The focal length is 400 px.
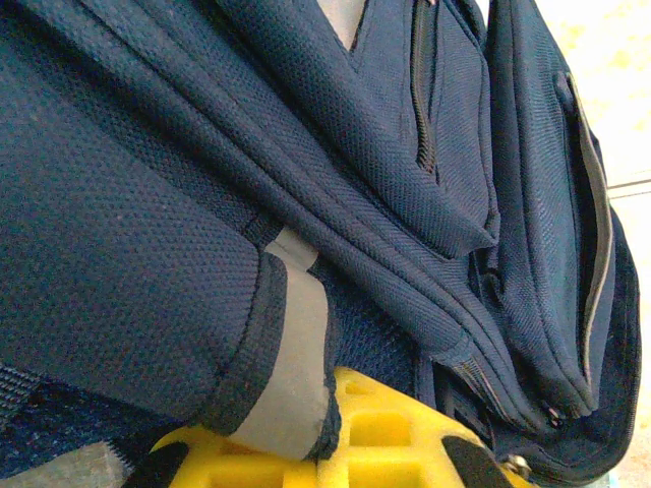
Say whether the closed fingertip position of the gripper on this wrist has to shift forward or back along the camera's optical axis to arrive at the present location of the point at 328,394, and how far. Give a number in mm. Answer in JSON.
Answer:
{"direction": "back", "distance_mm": 32}

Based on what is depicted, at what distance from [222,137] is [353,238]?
0.129 feet

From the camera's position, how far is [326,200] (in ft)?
0.309

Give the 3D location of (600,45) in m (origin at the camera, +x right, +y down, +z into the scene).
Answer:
(0.312, -0.222, 0.441)

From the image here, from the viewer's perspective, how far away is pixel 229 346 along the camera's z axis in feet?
0.190

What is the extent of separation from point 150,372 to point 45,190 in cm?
2.8

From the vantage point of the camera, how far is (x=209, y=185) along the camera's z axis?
0.082 m

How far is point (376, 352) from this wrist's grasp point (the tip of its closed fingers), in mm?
24

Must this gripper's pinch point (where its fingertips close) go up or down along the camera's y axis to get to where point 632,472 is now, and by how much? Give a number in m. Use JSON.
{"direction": "down", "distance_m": 0.279}

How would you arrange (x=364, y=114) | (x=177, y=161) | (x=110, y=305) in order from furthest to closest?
1. (x=364, y=114)
2. (x=177, y=161)
3. (x=110, y=305)

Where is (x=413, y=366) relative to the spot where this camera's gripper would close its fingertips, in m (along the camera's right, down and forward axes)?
(0.026, 0.001, 0.024)

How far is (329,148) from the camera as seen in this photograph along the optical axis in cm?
10.3

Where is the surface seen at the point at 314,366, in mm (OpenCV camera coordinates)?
(-1, 19, 62)

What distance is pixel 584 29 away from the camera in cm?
42.7

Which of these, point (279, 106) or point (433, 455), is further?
point (279, 106)

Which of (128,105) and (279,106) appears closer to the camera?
(128,105)

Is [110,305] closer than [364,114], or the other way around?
[110,305]

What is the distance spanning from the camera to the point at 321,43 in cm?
8.9

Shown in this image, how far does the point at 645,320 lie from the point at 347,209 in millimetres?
704

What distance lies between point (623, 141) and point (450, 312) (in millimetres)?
642

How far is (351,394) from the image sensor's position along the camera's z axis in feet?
0.259

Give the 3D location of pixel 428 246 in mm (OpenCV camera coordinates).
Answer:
(34, 0, 126)

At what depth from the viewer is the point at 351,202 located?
0.103 m

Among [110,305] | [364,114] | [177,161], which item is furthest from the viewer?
[364,114]

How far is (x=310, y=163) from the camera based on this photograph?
96 millimetres

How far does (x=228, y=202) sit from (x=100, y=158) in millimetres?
31
